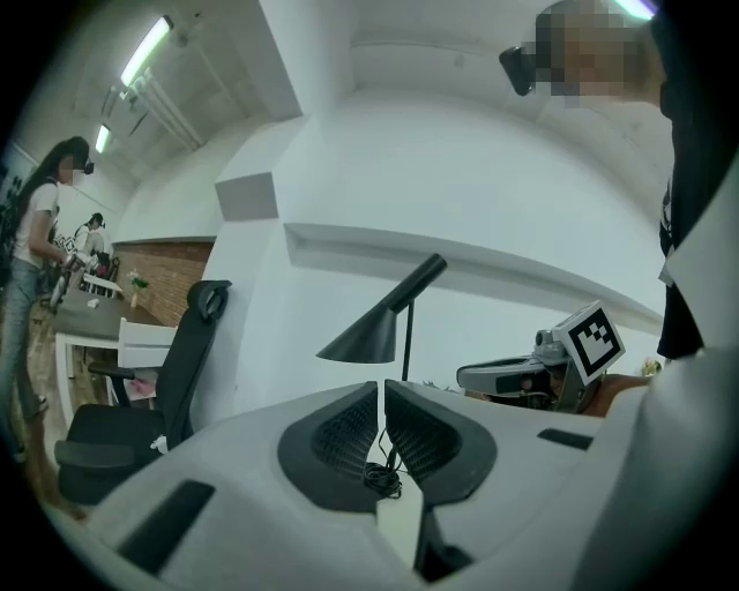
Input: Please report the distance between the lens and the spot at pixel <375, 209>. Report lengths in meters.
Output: Roughly 0.668 m.
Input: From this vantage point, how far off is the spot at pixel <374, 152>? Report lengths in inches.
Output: Its depth is about 29.3 in.
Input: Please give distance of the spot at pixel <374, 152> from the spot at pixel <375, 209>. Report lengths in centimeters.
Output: I get 38.4 cm.
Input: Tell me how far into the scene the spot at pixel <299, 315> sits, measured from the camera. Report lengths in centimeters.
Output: 76.7 cm from the camera.
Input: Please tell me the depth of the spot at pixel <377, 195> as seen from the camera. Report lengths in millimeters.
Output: That's 682 mm.
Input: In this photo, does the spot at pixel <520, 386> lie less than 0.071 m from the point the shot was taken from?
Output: no
